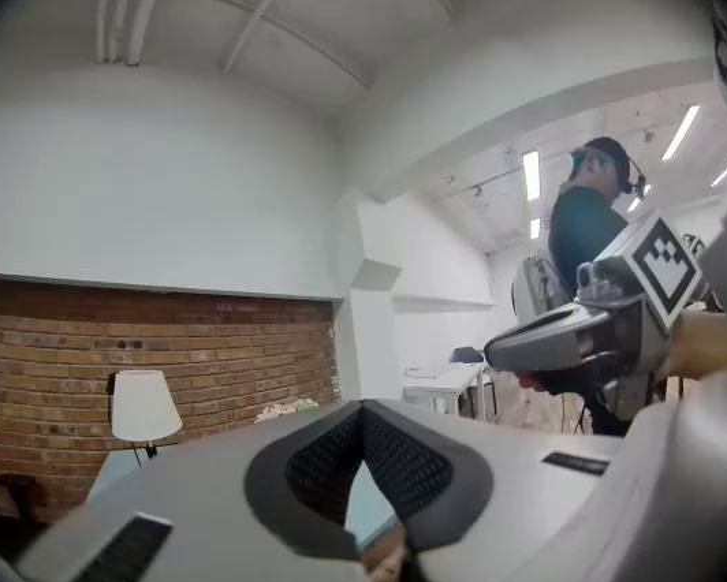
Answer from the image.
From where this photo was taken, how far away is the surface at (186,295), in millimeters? It's 723mm away.
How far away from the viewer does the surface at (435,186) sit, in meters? It's 2.475m away.
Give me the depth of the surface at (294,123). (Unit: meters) It's 1.223m away.
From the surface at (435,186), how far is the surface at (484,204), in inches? Around 41.3in.
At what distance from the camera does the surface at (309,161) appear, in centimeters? Depth: 125.0cm.
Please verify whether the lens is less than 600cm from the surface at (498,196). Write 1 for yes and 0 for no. 1
